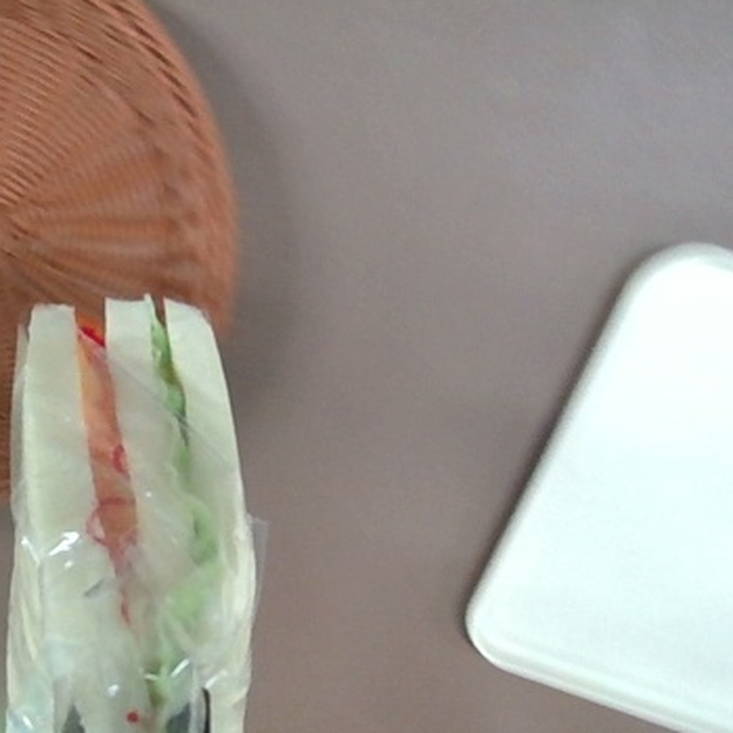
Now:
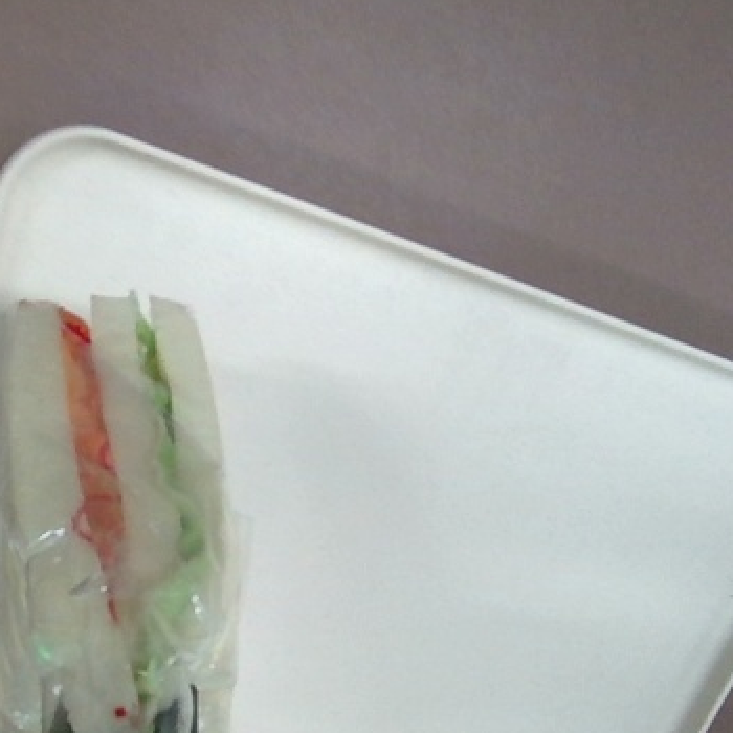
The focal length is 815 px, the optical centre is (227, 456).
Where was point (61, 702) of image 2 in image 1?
moved
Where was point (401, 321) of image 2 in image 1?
out of view
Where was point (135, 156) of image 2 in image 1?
[723, 255]
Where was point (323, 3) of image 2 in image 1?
out of view
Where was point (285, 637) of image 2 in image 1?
out of view
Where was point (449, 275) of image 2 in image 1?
out of view
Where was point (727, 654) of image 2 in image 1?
out of view
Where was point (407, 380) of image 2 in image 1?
out of view
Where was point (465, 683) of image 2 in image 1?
out of view
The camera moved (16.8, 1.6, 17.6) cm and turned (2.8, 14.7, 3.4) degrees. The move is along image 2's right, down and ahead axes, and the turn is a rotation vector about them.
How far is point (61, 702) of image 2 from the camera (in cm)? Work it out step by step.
Match in image 1: it moved, so can't triangulate
Depth by eye ≈ 14.1 cm
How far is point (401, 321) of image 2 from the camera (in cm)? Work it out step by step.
Match in image 1: out of view, so can't triangulate
Depth by eye ≈ 32.2 cm
